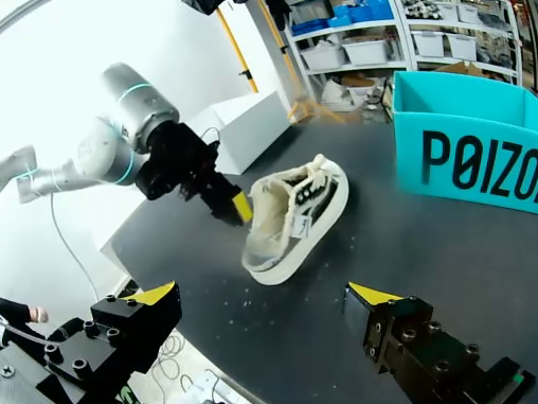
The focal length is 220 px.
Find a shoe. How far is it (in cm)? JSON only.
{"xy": [289, 233], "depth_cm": 31.3}
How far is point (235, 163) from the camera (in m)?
0.599
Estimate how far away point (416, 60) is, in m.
1.287
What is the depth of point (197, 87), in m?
1.649
